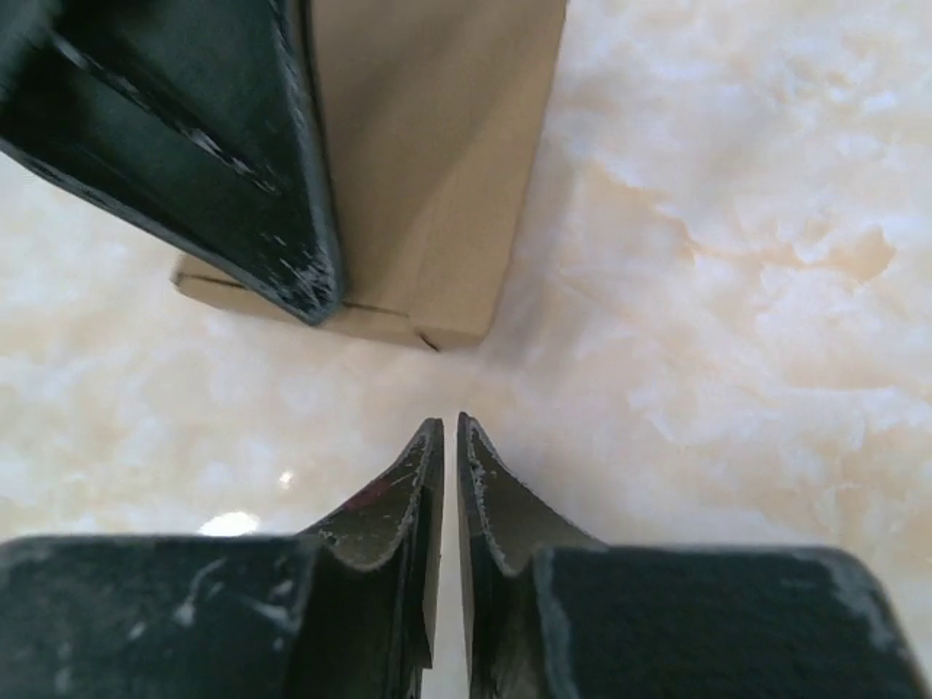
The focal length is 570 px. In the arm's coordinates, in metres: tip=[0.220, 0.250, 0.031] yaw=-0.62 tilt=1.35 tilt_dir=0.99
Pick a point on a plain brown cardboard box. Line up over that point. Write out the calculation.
Plain brown cardboard box: at (434, 86)
Going straight down, the gripper lands at: (464, 456)
Offset right in the picture ~ -0.003 m
Offset up in the picture ~ 0.105 m
Picture right, in the arm's axes = (cos(yaw), sin(yaw)) = (cos(-0.62), sin(-0.62)) = (0.814, -0.581)
Picture up, in the arm's axes = (-sin(yaw), cos(yaw)) = (0.581, 0.814)
Move = offset right * picture right + offset up * picture up = -0.003 * (0.814, -0.581) + 0.105 * (0.581, 0.814) = (0.059, 0.087) m
New position = tip + move = (0.220, 0.250) + (0.059, 0.087) = (0.279, 0.337) m
Distance to move = sqrt(0.059**2 + 0.087**2) = 0.105 m
Lined up before the move (within 0.02 m)? 0.105 >= 0.02, so no
